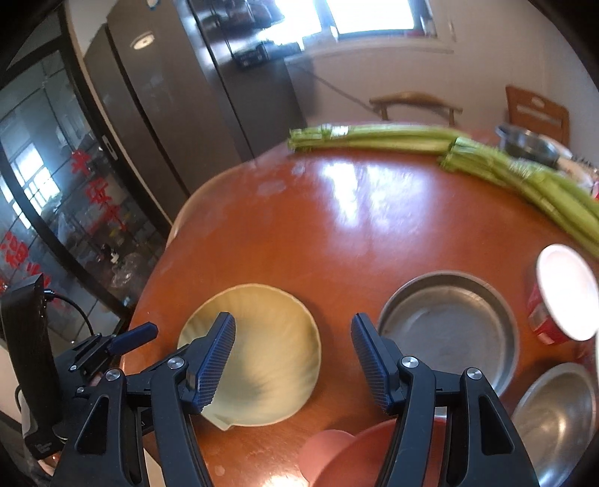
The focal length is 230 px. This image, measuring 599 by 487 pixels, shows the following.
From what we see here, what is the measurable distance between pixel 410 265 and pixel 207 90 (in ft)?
2.763

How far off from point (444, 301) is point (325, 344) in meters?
0.125

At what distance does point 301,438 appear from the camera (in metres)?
0.148

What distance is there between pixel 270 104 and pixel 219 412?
115.7 cm

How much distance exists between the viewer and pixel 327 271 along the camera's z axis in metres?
0.262

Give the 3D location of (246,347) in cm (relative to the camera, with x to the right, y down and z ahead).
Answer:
(-4.9, 9.2, 21.5)

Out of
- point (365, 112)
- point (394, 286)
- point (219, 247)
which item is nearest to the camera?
point (394, 286)

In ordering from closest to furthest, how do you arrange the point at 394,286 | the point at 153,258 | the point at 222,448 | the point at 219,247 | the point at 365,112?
the point at 222,448 → the point at 394,286 → the point at 219,247 → the point at 365,112 → the point at 153,258

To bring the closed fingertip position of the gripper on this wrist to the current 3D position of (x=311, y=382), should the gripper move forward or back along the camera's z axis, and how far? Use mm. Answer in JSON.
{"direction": "forward", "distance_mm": 31}

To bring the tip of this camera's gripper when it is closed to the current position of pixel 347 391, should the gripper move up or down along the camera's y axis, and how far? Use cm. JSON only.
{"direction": "down", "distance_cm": 7.8}

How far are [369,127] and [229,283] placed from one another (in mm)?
416

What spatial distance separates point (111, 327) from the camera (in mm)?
1213

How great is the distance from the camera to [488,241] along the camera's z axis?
0.706 ft

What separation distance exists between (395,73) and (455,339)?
1267 mm

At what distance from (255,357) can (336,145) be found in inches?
17.80

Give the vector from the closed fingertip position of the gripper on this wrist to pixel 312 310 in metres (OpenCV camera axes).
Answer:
(0.016, 0.019, 0.104)

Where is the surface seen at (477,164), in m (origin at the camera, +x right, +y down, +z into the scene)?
(0.315, -0.159, 0.283)

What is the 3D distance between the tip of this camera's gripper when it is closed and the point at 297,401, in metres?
0.081

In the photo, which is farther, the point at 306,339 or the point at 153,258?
the point at 153,258

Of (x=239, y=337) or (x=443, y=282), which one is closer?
(x=443, y=282)

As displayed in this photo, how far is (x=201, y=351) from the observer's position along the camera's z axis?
8.3cm

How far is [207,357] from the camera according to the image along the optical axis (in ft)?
0.264

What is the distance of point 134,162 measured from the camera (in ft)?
3.735

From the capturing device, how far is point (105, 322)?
1172 millimetres

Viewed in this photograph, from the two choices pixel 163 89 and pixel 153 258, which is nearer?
pixel 163 89

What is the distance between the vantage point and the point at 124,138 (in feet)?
3.241

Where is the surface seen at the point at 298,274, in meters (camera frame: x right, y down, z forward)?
(0.003, 0.021, 0.270)
